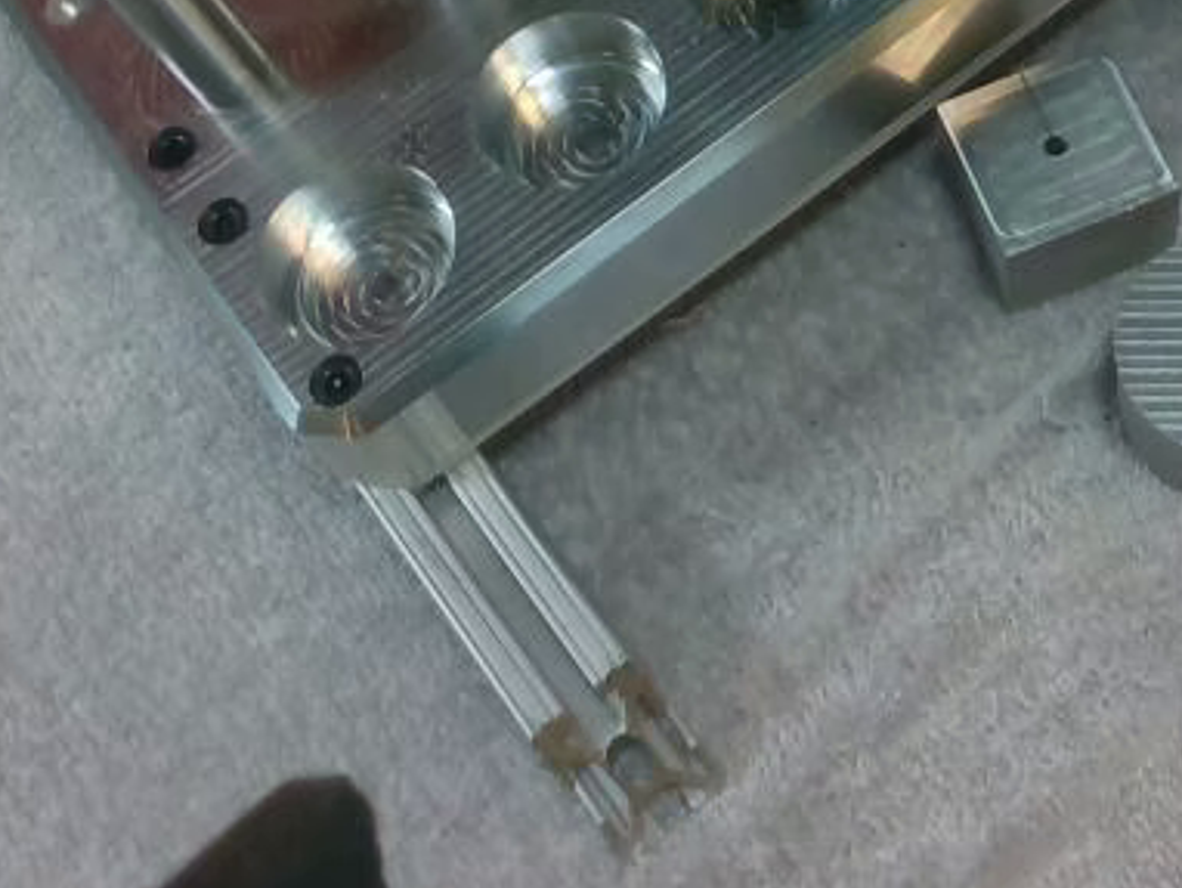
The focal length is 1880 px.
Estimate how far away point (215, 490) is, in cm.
42.2
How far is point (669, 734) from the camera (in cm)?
37.5
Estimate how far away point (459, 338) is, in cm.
36.5
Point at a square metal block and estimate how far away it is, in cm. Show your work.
Position in the image: (1072, 193)
Edge pixels: (1027, 73), (1103, 276)
Apparent span = √((1103 - 1027)² + (276 - 73)²) = 217 px
Actual span ≈ 4.6 cm
Depth = focal length · actual span / apparent span = 1880 · 4.6 / 217 = 39.9 cm
